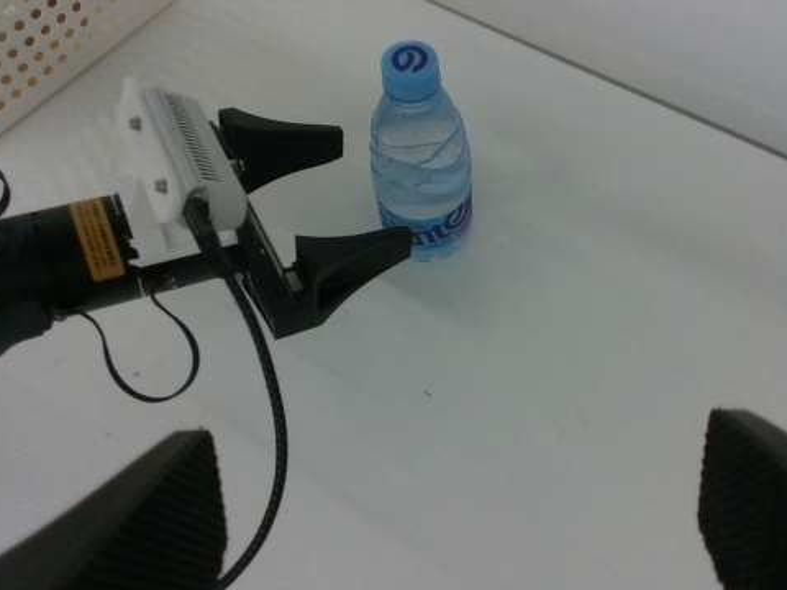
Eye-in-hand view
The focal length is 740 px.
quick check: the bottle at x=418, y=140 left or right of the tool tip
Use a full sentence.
To bring the tool in line with the bottle at x=418, y=140, nudge it left.
